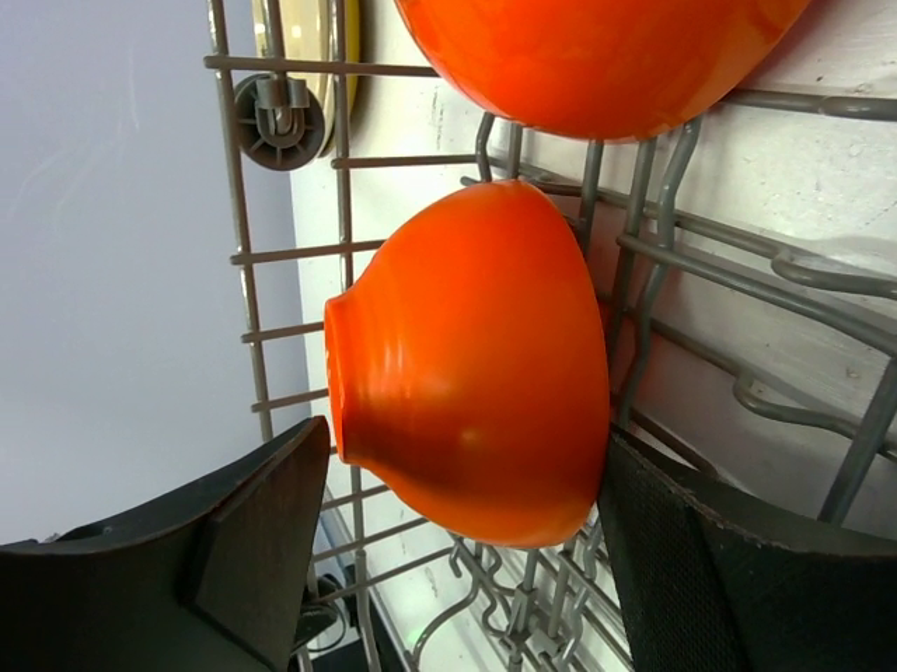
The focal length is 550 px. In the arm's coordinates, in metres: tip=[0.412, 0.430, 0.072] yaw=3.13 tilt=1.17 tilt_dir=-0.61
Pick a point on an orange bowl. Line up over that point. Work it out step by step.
Orange bowl: pixel (466, 339)
Going straight down, the gripper lands at: (454, 410)
Error right in the picture: about 0.022 m
Error up in the picture: about 0.028 m
Picture right, in the arm's axes = (cos(yaw), sin(yaw)) = (cos(3.13), sin(3.13)) = (-1.000, 0.012)
Picture up, in the arm's axes = (-sin(yaw), cos(yaw)) = (-0.012, -1.000)
Move = error right * picture right + error up * picture up = 0.022 * (-1.000, 0.012) + 0.028 * (-0.012, -1.000) = (-0.022, -0.028) m
Target = tip + move = (0.412, 0.430) + (-0.022, -0.028) = (0.390, 0.402) m
Distance to move = sqrt((-0.022)^2 + (-0.028)^2) = 0.036 m
Lined up before the move (within 0.02 m)? 0.036 >= 0.02, so no
